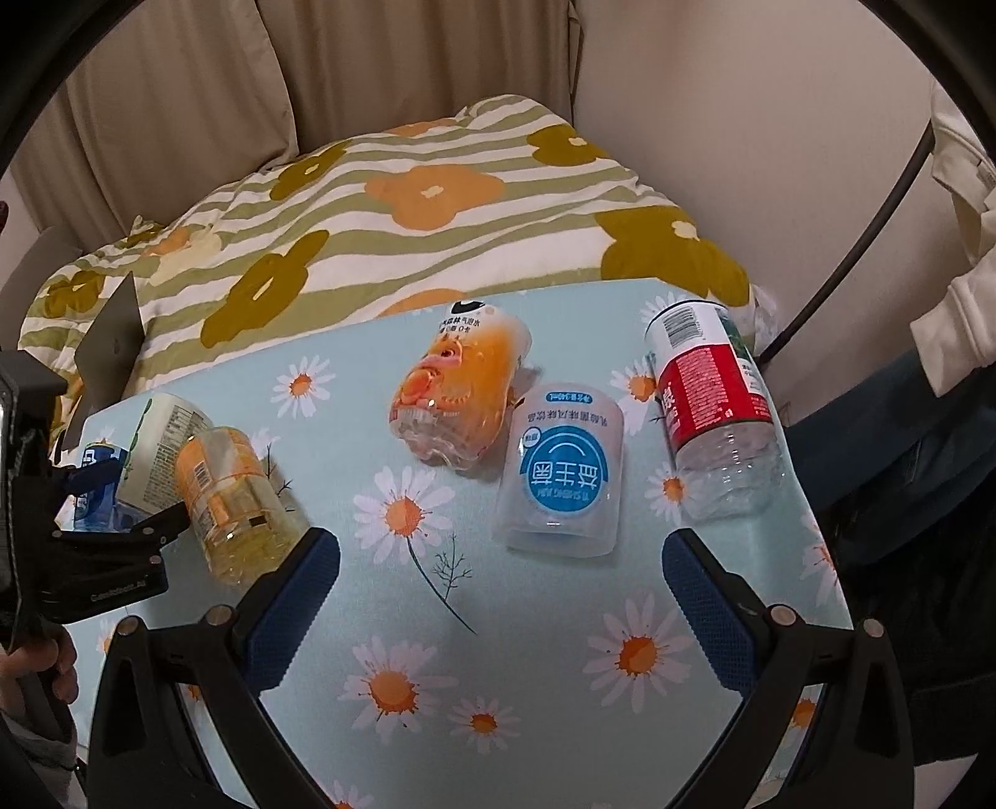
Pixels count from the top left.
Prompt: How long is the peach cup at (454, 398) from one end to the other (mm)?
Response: It comes to about 98 millimeters.

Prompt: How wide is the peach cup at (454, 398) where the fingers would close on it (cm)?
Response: Maybe 5.3 centimeters.

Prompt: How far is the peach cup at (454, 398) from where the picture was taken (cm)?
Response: Looks like 18.6 centimeters.

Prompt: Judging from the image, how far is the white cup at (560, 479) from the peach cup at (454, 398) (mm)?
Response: Close to 65 millimeters.

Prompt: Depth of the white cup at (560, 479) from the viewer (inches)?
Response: Approximately 6.3 inches.

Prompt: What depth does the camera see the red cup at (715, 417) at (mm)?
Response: Somewhere near 178 millimeters.

